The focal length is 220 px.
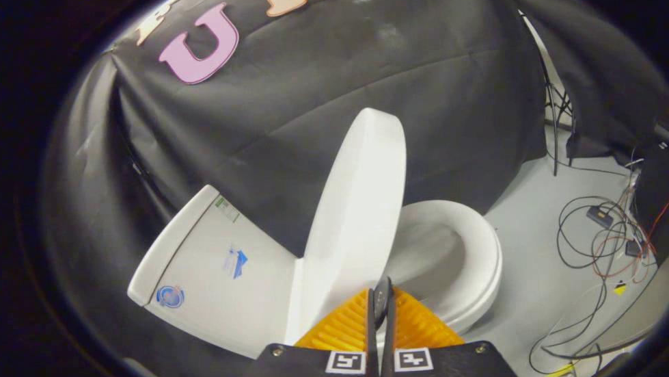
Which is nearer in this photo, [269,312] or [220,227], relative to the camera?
[269,312]

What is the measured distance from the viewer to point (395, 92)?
0.601 m

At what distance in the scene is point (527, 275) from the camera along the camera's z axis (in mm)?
465

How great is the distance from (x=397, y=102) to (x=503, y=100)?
15.56 inches

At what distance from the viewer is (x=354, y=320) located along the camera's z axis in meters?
0.094

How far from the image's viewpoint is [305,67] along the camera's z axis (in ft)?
1.882

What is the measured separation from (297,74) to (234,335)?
73.9cm

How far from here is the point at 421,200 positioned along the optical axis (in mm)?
788

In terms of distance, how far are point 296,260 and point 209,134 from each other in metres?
0.563

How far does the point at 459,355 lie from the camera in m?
0.048

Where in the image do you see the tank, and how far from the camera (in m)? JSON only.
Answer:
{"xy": [210, 274], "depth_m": 0.339}

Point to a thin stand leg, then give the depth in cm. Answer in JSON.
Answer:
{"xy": [555, 122], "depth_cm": 59.8}

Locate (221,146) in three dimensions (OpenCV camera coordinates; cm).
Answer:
(-40.0, -17.3, 70.3)

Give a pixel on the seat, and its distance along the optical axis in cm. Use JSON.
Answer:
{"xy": [476, 258], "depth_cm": 30.3}

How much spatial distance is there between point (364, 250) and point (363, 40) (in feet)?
2.209

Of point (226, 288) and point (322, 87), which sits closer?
point (226, 288)

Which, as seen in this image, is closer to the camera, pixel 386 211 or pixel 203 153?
pixel 386 211

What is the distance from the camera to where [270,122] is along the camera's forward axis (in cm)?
66.4

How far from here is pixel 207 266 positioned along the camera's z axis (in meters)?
0.344

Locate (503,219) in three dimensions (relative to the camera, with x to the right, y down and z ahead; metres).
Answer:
(0.692, 0.136, 0.728)
